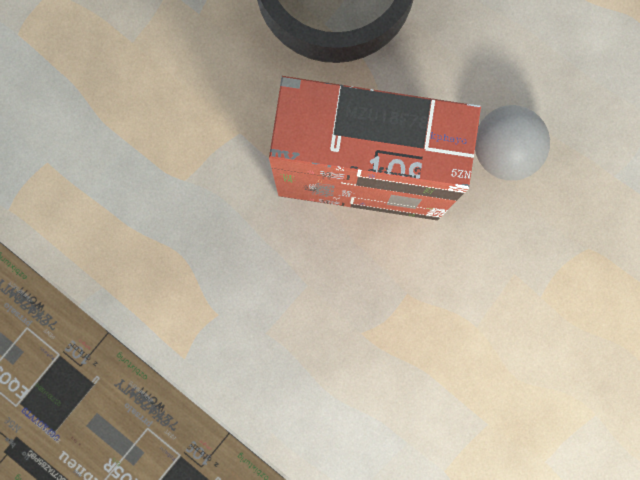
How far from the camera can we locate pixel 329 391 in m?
0.919

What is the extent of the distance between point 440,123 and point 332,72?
0.675ft

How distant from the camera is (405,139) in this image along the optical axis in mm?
735

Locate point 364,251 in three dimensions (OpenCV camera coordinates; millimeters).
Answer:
(26, 7, 924)

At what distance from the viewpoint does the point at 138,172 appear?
0.927 m

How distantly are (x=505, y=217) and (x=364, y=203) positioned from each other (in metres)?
0.091

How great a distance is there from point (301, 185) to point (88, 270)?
15.6cm

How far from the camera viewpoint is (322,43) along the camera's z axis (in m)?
0.883

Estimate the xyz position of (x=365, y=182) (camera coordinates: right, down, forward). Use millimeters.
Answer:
(22, -28, 778)

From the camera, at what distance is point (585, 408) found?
91.8cm

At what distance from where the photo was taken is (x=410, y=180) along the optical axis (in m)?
0.739

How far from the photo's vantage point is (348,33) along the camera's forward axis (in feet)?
2.900

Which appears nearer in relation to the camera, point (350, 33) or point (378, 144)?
point (378, 144)

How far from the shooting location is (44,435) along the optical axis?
1.717m

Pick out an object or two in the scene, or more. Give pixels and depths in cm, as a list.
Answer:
- ball (512,142): 88.6 cm

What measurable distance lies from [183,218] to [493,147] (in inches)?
7.22

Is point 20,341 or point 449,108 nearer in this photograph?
point 449,108

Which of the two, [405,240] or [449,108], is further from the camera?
[405,240]
